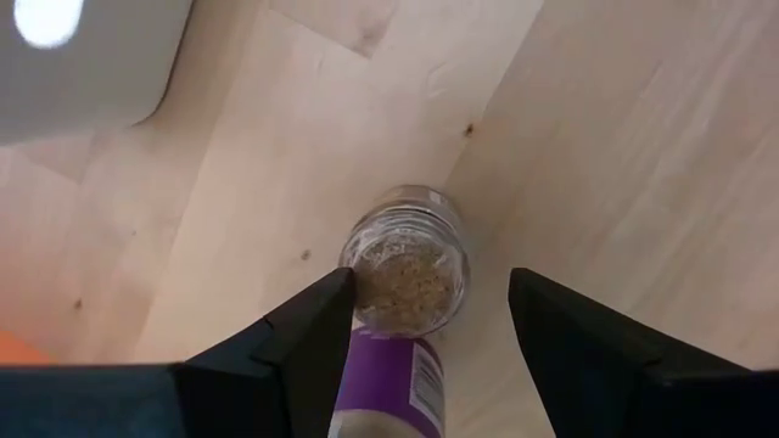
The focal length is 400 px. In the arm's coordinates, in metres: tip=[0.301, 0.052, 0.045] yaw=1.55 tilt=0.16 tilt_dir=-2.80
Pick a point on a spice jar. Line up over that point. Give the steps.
Spice jar: at (404, 253)
Where the gripper would land: (429, 290)
Offset right in the picture: about -0.006 m
Offset up in the picture: about 0.011 m
Picture right, in the arm's axes = (cos(yaw), sin(yaw)) = (cos(1.55), sin(1.55)) = (0.021, 1.000)
Picture up, in the arm's axes = (-sin(yaw), cos(yaw)) = (-1.000, 0.021)
Move = offset right * picture right + offset up * picture up = -0.006 * (0.021, 1.000) + 0.011 * (-1.000, 0.021) = (-0.011, -0.006) m
Goal = tip + move = (0.301, 0.052) + (-0.011, -0.006) = (0.290, 0.046) m
Distance to move = sqrt((-0.011)^2 + (-0.006)^2) = 0.013 m
Lined up already (within 0.02 m)? 0.013 < 0.02, so yes
